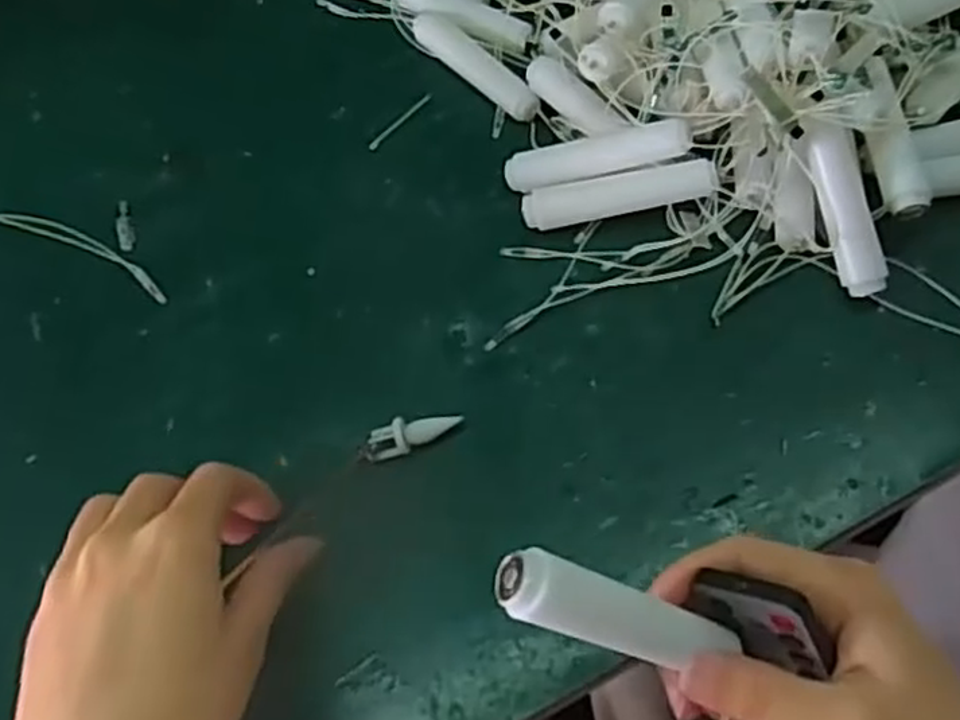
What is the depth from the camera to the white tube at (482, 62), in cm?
47.6
